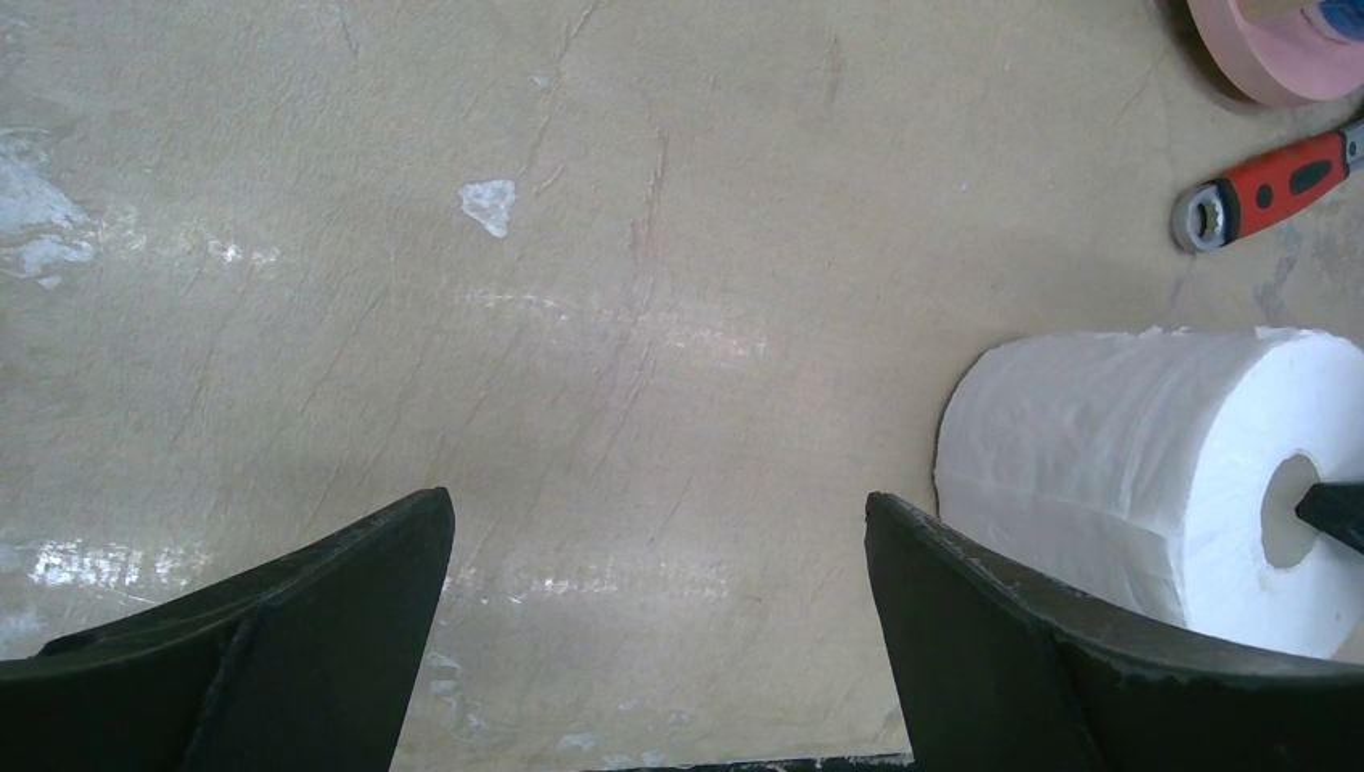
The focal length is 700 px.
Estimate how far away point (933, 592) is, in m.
0.107
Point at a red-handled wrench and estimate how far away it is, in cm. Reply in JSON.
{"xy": [1229, 208], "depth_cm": 33.9}
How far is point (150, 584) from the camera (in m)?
0.183
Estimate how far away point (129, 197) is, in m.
0.174
